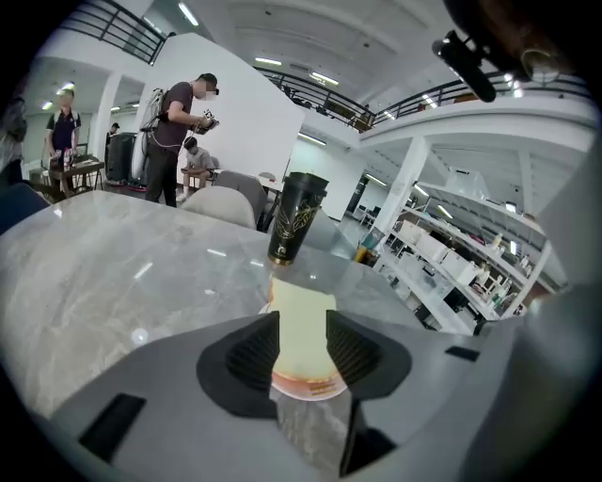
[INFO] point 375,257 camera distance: 191.7 centimetres.
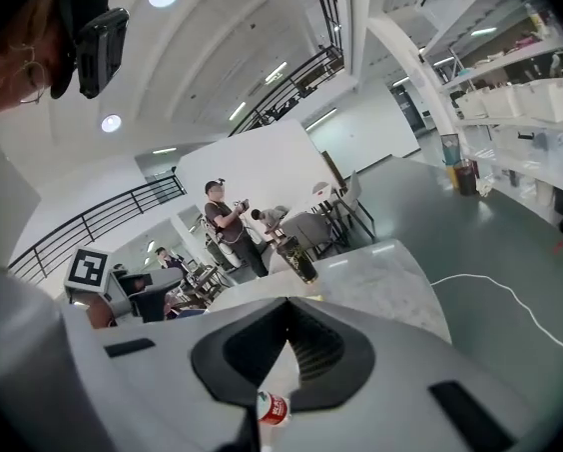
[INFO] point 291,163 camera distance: 302.0 centimetres.
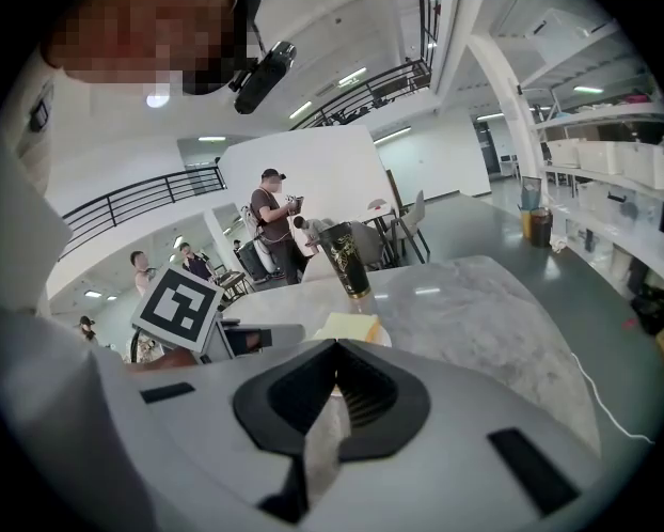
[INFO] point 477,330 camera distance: 18.6 centimetres.
